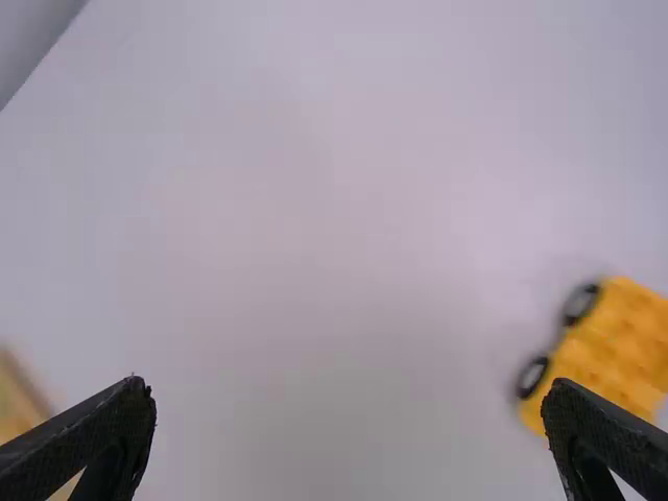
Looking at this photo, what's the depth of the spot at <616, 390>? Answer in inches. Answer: Roughly 8.1 inches from the viewpoint.
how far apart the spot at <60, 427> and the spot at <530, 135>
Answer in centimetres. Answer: I get 26.3 centimetres.
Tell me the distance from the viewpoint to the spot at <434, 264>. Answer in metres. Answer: 0.253 metres.
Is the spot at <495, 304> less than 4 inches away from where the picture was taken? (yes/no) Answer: no
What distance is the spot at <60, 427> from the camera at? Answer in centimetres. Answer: Looks like 6.8 centimetres.
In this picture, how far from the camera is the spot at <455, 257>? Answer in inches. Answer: Depth: 9.9 inches.
